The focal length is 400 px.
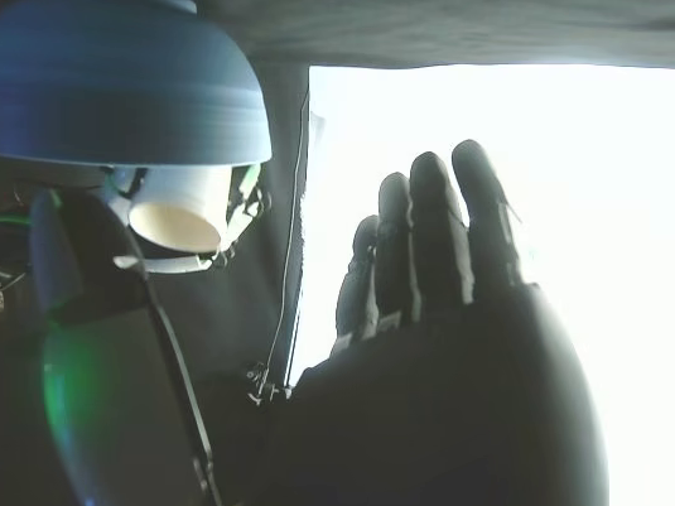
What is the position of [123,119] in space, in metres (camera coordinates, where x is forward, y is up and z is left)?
(0.145, 0.049, 0.079)

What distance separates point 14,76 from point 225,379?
19.89 inches

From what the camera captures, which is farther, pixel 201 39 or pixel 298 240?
pixel 298 240

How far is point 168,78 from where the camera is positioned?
150 mm

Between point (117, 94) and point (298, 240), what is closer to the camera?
point (117, 94)

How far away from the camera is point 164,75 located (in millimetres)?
150

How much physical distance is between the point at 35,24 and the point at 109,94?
0.039m

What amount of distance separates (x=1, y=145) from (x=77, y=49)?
0.146 feet

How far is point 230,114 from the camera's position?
0.168m

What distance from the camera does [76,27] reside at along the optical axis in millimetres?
143

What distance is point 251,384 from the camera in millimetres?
585

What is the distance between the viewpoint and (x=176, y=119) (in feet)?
0.499

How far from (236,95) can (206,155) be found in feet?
0.103

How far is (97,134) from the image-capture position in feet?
0.470

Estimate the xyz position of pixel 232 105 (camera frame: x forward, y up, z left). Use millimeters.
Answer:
(168, 63, 44)

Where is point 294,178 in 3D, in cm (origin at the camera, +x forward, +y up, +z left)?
(54.1, 10.1, 5.8)

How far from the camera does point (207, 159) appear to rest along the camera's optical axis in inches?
6.37

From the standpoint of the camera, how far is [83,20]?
0.473 feet

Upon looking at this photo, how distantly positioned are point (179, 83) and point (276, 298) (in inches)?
18.15
